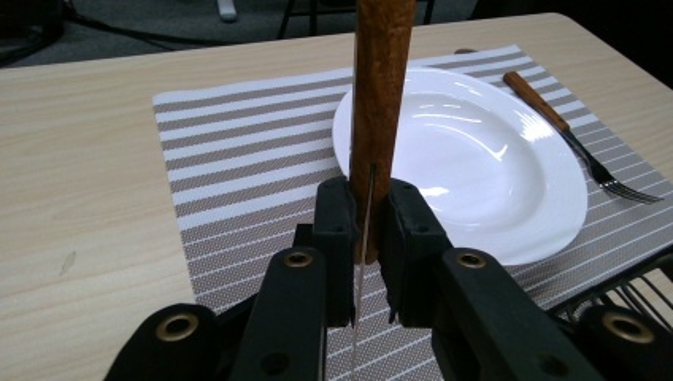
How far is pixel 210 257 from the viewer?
9.17 inches

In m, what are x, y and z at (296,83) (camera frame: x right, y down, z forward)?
(-0.040, -0.110, 0.355)

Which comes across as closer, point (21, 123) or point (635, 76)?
point (21, 123)

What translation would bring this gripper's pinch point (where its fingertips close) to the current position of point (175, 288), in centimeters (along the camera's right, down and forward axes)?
(-11.2, 5.6, 10.6)

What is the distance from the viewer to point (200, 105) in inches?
12.49

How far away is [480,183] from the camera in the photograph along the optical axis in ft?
0.972

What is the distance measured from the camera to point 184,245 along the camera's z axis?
0.236m

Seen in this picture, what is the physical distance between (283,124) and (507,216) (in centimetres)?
20.6

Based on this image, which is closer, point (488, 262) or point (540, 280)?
point (488, 262)

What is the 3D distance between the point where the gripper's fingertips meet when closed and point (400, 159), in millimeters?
195

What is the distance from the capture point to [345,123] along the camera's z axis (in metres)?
0.280

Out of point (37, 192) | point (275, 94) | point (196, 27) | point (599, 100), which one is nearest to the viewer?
point (37, 192)

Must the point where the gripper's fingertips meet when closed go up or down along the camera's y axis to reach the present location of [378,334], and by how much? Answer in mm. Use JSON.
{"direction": "down", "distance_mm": 85}

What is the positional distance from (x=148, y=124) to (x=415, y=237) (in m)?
0.291

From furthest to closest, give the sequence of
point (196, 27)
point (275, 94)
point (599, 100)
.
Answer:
point (196, 27), point (599, 100), point (275, 94)

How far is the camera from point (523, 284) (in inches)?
9.92

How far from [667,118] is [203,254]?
1.757 ft

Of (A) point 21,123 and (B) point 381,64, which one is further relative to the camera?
(A) point 21,123

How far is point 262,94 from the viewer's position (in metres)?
0.338

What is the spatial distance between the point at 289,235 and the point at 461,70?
0.980ft

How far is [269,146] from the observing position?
0.981 feet

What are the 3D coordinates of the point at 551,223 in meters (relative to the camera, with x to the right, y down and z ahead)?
(0.160, 0.025, 0.252)

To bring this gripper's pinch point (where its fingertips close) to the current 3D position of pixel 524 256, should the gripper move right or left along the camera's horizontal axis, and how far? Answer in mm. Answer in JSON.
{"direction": "right", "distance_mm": 115}

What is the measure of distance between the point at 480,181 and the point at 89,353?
0.986ft

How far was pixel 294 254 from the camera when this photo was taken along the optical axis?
72 mm

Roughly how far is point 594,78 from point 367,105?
50.5 centimetres

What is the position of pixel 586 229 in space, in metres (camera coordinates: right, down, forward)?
(0.216, 0.034, 0.292)
